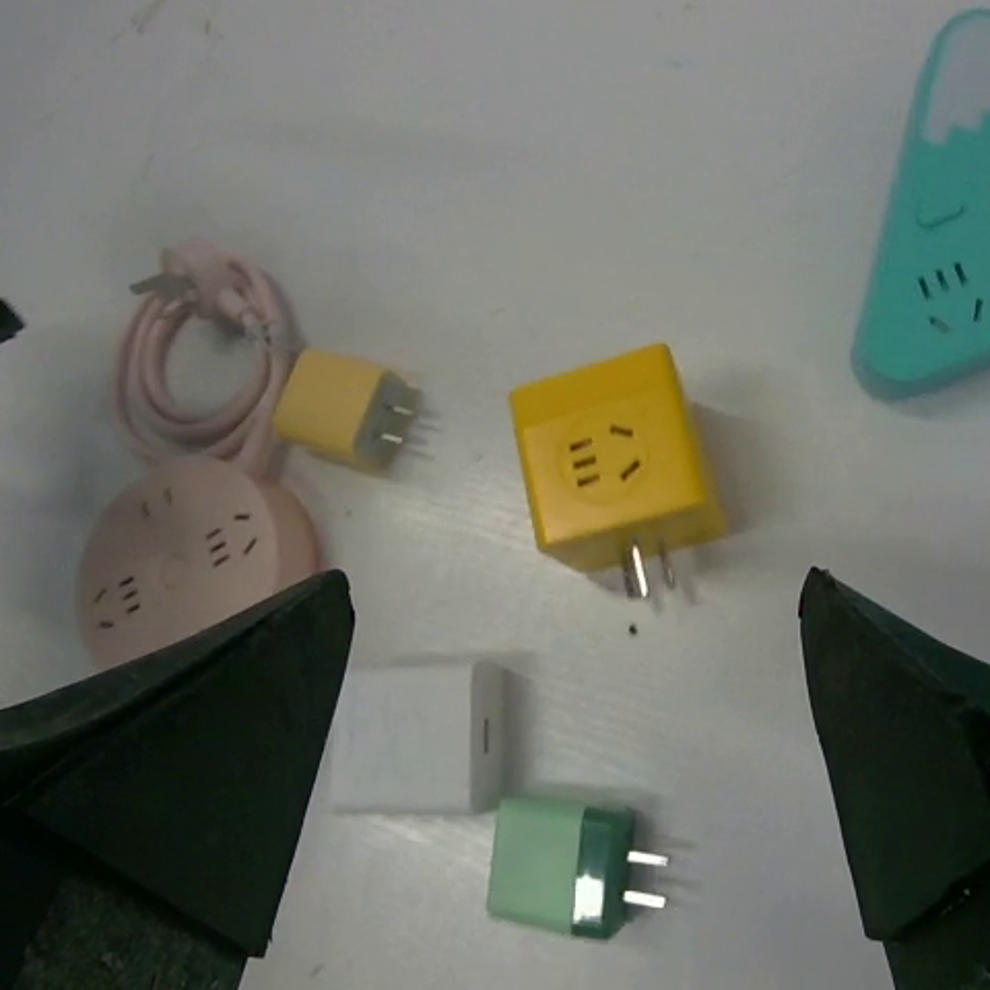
Which direction, left or right in the image, do you nudge the white block located at (415, 735) to move it nearer the mint-green plug located at (570, 869)?
right
In image pixel coordinates, with x growing rightward, does the white block located at (415, 735) have a smaller x value than the mint-green plug located at (570, 869)?
yes
